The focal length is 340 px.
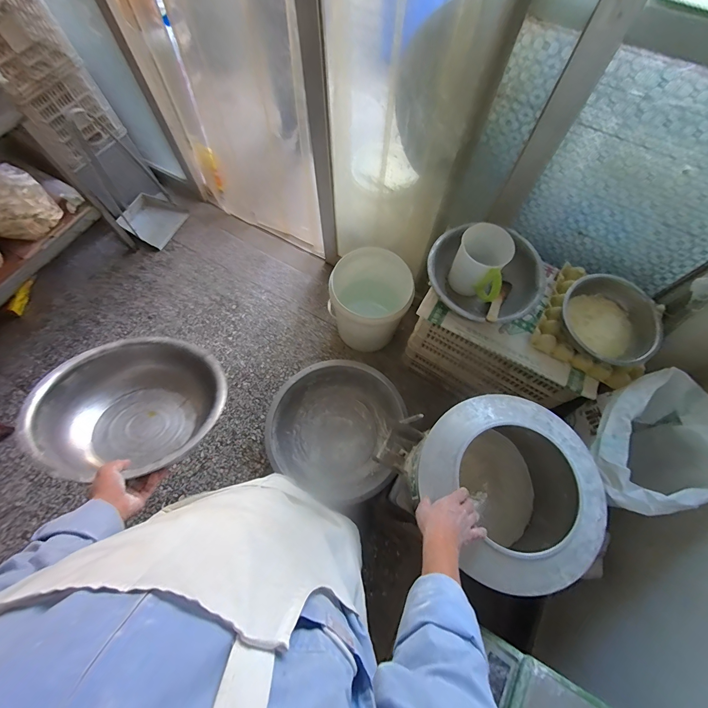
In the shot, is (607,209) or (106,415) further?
(607,209)

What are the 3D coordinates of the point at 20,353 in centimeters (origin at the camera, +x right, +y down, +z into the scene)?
(-148.1, -0.3, 150.4)

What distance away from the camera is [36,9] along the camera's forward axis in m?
1.207

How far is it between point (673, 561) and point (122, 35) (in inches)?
97.38

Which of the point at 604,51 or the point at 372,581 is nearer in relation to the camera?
the point at 604,51

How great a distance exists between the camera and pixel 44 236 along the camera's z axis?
134.5 centimetres

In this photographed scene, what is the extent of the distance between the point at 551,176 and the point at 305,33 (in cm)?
75.2

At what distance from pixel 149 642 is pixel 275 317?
1.507 meters

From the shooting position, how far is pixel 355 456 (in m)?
1.395

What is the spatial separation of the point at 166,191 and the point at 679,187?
7.202ft

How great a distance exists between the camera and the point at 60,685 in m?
0.157

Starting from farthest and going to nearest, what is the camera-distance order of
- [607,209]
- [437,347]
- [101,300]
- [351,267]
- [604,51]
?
1. [101,300]
2. [351,267]
3. [437,347]
4. [607,209]
5. [604,51]

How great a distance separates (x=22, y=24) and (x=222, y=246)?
3.166ft

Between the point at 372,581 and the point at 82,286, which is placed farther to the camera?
the point at 82,286

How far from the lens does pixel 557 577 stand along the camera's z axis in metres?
0.611

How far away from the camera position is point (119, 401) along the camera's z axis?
0.763m

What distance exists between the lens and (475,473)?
0.880 meters

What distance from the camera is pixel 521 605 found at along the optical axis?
113.5 cm

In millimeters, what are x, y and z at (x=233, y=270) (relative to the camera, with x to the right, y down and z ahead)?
(-617, -428, 1728)

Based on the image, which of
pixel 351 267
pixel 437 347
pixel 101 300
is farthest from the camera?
pixel 101 300

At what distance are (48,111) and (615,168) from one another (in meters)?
2.017

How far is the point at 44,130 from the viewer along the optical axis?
138.9 centimetres

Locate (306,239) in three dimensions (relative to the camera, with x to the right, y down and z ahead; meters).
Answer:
(-0.252, -0.608, 1.796)
